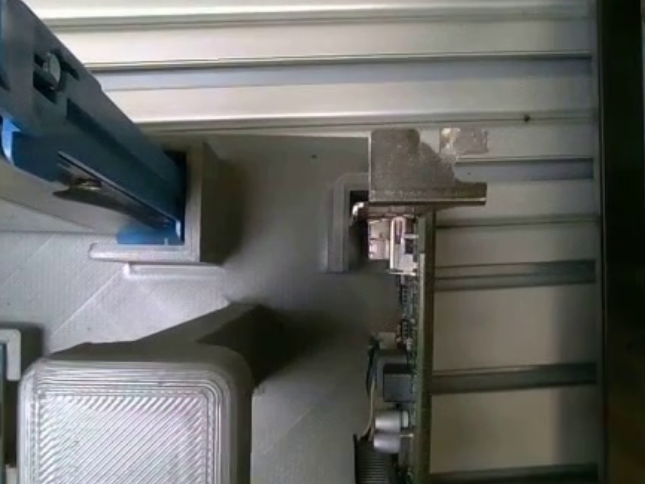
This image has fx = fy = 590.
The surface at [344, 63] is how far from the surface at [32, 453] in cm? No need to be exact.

18

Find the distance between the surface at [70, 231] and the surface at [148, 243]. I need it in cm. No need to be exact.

4

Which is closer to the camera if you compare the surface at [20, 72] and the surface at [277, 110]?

surface at [20, 72]

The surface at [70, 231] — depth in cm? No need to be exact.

20

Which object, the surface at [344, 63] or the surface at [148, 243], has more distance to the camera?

surface at [344, 63]

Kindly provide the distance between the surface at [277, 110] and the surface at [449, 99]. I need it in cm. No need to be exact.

6

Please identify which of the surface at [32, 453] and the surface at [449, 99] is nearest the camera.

surface at [32, 453]

